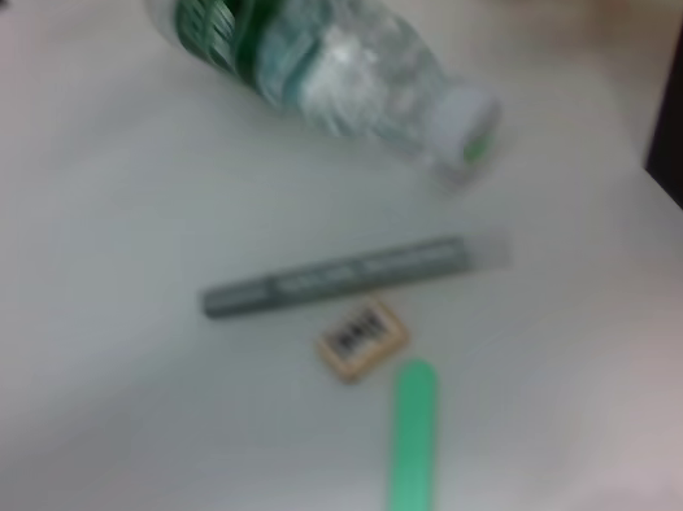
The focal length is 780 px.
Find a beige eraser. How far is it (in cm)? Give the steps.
Position in the image: (370, 333)
Edges: (330, 364), (395, 315)
Size in pixels = sqrt((395 - 330)^2 + (364 - 315)^2) = 81 px
Real size: about 3.3 cm
Distance from the camera = focal length * real size / size in pixels = 780 * 3.3 / 81 = 31.8 cm
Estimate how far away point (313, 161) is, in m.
0.364
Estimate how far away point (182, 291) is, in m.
0.351
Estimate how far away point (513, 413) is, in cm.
29.5
